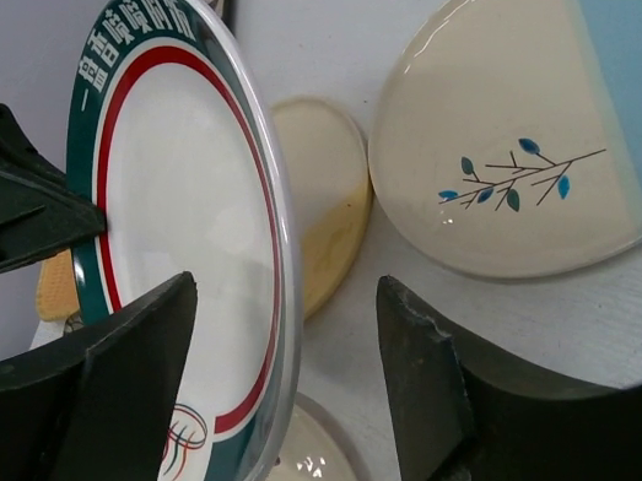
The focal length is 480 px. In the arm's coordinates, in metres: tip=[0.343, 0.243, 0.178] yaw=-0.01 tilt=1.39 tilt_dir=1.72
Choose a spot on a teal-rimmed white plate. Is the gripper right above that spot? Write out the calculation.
Teal-rimmed white plate: at (172, 146)
Where the gripper would land: (284, 287)
Error right in the picture ≈ -0.050 m
Error up in the picture ≈ 0.068 m
Picture right, in the arm's axes = (cos(yaw), sin(yaw)) = (cos(-0.01), sin(-0.01)) = (1.000, -0.010)
Picture up, in the arm's axes = (-sin(yaw), cos(yaw)) = (0.010, 1.000)
Move = error right × picture right + error up × picture up = -0.050 × (1.000, -0.010) + 0.068 × (0.010, 1.000) = (-0.049, 0.069) m
Goal = tip + move = (0.343, 0.243) + (-0.049, 0.069) = (0.294, 0.312) m
Length of the move = √((-0.049)² + 0.069²) = 0.085 m
Lined up (within 0.02 m)? 0.085 ≥ 0.02, so no
